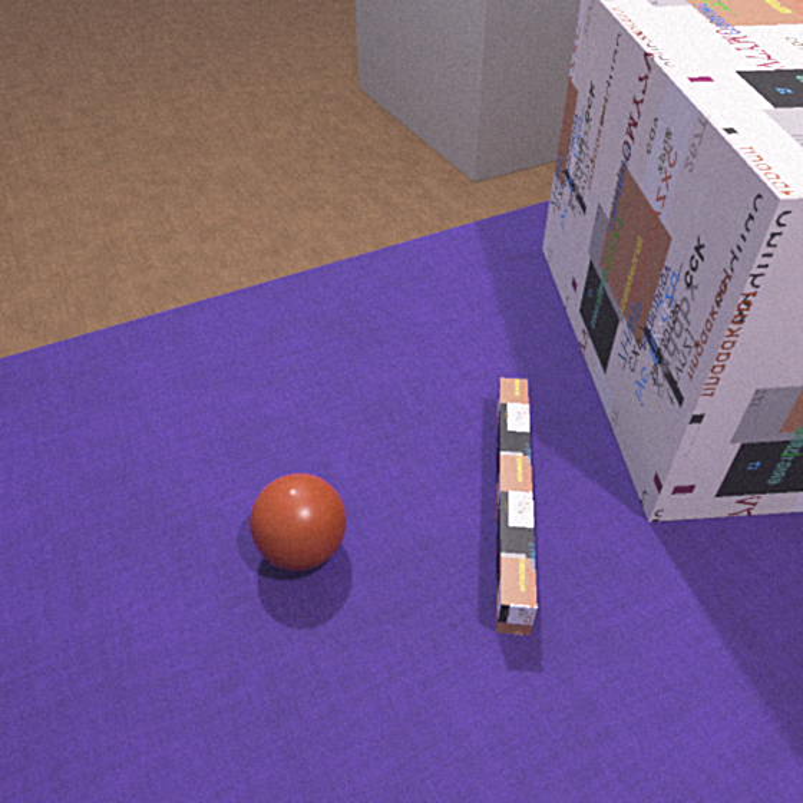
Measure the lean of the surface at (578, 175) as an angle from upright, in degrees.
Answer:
About 0°.
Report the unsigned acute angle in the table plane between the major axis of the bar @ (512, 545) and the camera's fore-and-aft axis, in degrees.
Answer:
About 6°.
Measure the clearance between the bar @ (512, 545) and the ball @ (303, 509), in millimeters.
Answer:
About 64 millimetres.
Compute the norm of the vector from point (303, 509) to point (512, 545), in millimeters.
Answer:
About 84 millimetres.
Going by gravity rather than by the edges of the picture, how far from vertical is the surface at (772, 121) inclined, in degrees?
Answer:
About 90°.
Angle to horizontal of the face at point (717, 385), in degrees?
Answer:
About 90°.
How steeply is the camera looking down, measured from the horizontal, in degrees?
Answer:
About 45°.
